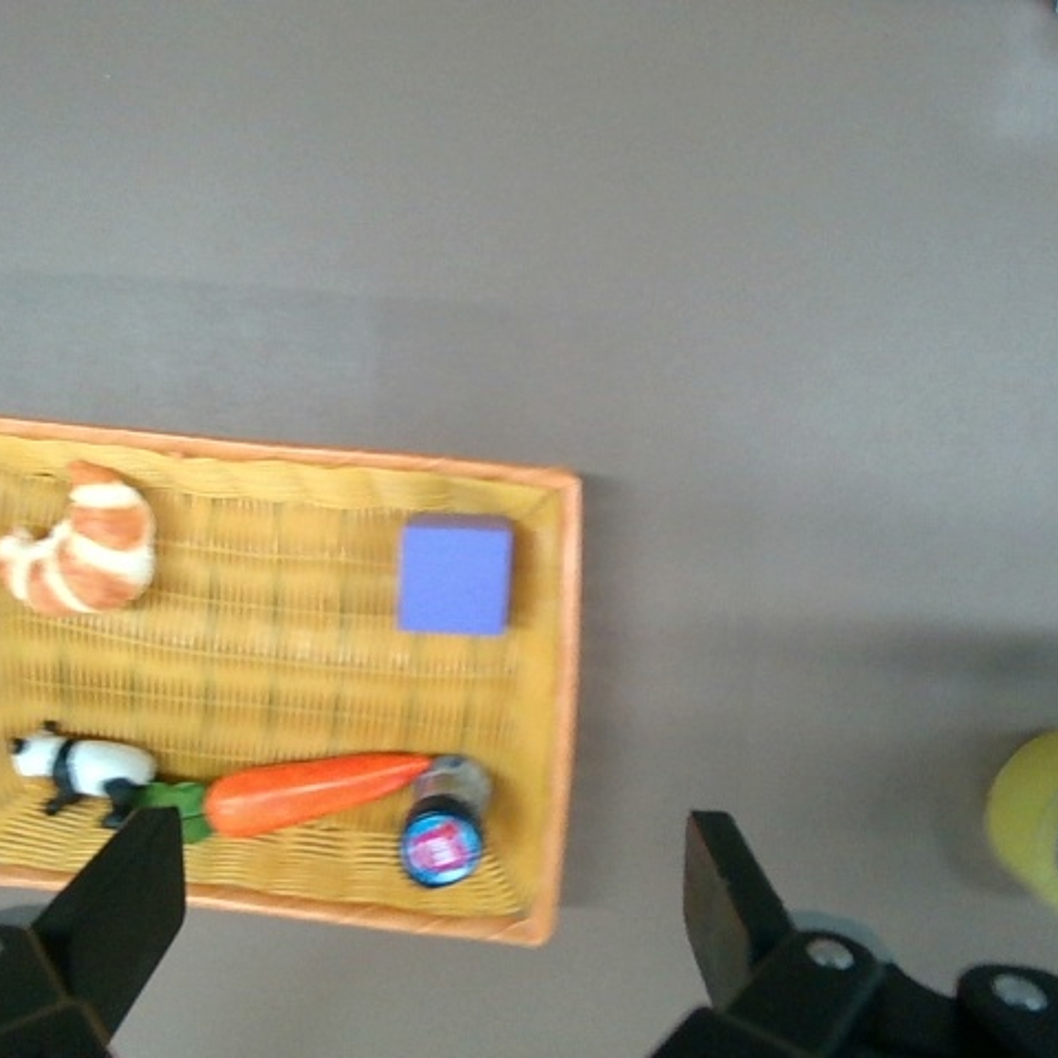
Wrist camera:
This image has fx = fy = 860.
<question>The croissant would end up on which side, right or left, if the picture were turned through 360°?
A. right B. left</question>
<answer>B.</answer>
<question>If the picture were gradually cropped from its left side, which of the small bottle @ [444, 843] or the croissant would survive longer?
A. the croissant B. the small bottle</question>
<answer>B.</answer>
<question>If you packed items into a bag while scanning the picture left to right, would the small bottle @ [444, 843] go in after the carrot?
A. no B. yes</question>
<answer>B.</answer>
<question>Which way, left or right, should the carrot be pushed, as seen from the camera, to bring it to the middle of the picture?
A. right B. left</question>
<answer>A.</answer>
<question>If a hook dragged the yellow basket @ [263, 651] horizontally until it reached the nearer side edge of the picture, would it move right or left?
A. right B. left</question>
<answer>B.</answer>
